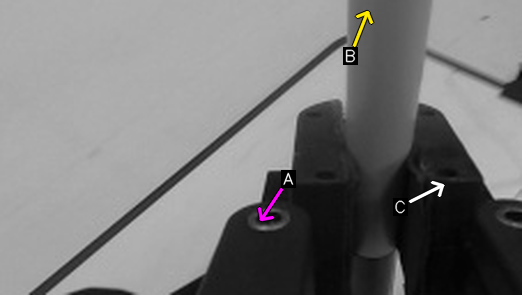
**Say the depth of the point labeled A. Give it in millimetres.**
76 millimeters

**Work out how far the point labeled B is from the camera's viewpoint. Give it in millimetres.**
68 millimeters

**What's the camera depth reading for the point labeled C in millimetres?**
75 millimeters

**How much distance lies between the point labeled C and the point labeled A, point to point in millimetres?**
29 millimeters

